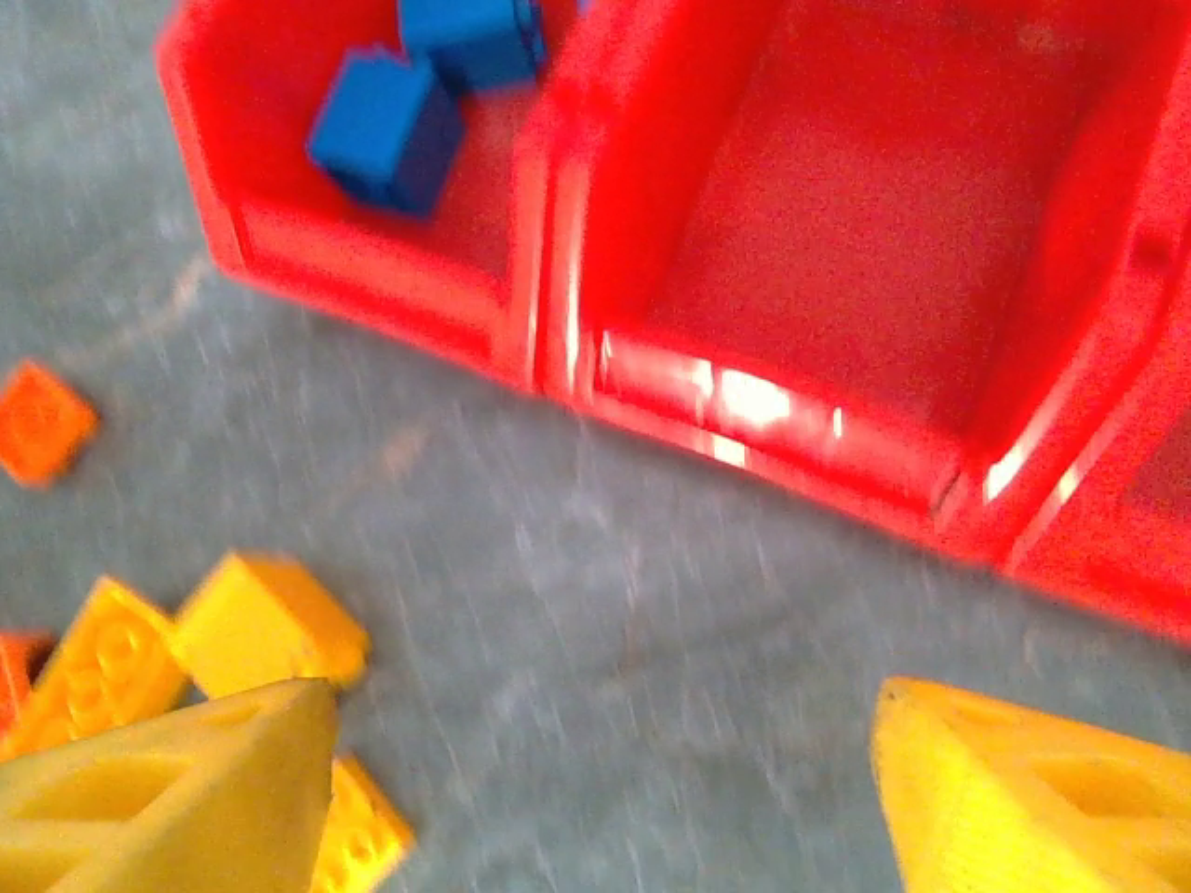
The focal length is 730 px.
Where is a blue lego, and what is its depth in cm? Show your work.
Location: (386, 138)
Edge pixels: (360, 200), (419, 59)
Size in pixels = √((419 − 360)² + (200 − 59)²) = 153 px
True size ≈ 4.8 cm
Distance = focal length × true size / size in pixels = 730 × 4.8 / 153 = 22.9 cm
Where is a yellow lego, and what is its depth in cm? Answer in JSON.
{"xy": [257, 624], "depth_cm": 20.0}
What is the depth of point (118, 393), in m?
0.266
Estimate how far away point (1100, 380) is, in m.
0.133
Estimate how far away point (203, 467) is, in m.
0.252
